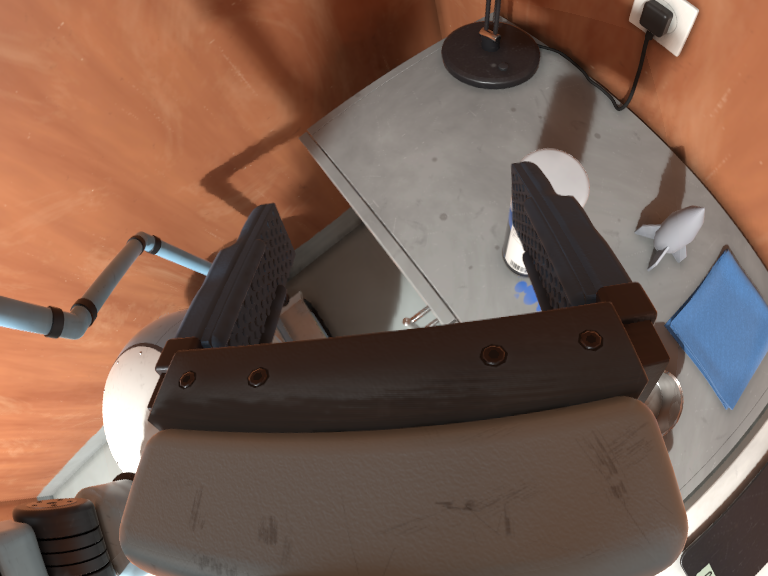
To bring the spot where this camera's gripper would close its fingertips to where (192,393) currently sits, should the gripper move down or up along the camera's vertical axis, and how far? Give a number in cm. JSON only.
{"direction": "down", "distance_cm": 5.3}

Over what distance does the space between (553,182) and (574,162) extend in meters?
0.029

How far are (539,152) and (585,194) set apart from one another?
5.2 centimetres

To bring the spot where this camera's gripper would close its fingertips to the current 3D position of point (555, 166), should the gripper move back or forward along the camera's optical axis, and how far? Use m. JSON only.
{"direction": "forward", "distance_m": 0.125}

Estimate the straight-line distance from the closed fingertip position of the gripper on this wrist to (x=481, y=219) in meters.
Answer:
0.364

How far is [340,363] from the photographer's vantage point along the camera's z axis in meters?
0.067

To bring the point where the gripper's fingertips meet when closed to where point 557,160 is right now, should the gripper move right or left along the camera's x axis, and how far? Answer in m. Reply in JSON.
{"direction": "right", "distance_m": 0.138}

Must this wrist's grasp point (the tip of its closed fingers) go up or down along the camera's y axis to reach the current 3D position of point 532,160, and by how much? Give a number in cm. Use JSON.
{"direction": "up", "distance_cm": 7.3}

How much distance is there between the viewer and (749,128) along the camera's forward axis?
28.1 cm

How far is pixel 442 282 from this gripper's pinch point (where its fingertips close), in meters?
0.339

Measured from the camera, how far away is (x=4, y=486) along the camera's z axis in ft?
3.583

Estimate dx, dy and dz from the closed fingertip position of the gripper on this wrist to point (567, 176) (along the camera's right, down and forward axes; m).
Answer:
(0.144, -0.058, 0.121)

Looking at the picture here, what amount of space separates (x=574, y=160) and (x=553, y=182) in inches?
1.19

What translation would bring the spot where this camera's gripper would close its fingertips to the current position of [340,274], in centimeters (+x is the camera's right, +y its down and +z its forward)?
(-16.4, -1.8, 122.3)

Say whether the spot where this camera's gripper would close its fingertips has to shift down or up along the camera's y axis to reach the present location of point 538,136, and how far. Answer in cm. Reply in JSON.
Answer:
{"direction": "up", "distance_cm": 19.1}

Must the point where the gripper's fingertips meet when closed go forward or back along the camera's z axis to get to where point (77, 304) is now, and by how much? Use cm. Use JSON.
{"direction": "forward", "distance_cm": 21.5}

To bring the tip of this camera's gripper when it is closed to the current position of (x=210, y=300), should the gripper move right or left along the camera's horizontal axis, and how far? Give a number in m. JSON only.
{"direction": "left", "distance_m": 0.056}

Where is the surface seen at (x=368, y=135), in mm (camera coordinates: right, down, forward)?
(-24, -239, 559)

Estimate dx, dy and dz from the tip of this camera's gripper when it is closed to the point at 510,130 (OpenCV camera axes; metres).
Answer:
(0.183, -0.201, 0.354)

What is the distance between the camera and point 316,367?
6.7 cm
